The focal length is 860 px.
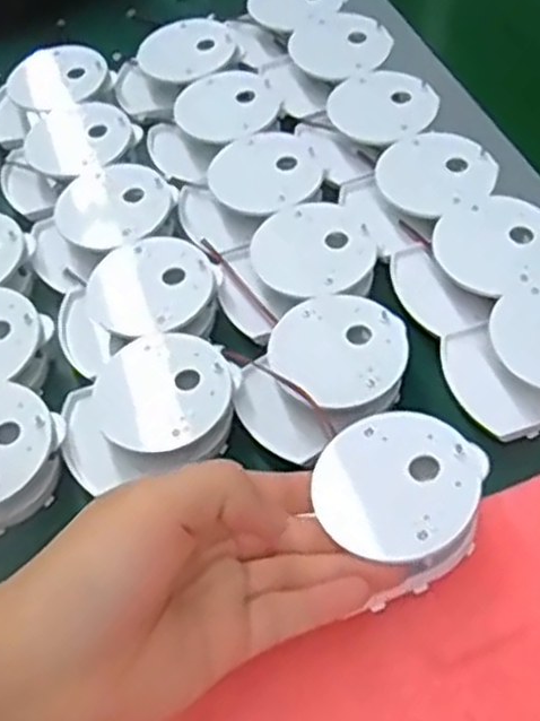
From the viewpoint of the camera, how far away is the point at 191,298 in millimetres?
420

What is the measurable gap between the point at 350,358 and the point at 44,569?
0.579 ft

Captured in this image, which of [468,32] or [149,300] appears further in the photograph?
[468,32]

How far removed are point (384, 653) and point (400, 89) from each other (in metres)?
0.32

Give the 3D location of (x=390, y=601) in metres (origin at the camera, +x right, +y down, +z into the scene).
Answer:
(0.047, 0.094, 0.337)

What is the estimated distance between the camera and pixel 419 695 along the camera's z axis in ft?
1.05

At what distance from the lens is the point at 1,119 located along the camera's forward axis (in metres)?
0.55

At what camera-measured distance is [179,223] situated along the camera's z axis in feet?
1.56

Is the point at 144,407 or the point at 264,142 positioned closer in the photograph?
the point at 144,407

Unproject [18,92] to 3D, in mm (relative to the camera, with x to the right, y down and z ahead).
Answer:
(-163, -174, 548)

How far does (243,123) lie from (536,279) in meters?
0.20

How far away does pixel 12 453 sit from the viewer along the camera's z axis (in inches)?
14.81

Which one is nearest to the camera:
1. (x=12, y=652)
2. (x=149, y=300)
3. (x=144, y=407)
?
(x=12, y=652)

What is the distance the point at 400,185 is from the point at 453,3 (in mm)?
1042

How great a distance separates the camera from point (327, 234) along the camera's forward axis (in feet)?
1.43

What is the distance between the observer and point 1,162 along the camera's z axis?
20.83 inches

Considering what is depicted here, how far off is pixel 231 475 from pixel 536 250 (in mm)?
215

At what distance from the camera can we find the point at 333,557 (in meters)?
0.32

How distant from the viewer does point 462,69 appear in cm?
136.2

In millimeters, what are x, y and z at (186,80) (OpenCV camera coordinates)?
(-51, -173, 523)

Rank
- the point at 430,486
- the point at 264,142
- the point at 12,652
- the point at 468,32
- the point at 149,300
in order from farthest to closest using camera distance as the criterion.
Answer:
the point at 468,32, the point at 264,142, the point at 149,300, the point at 430,486, the point at 12,652

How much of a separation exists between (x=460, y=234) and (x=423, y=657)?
20.5 centimetres
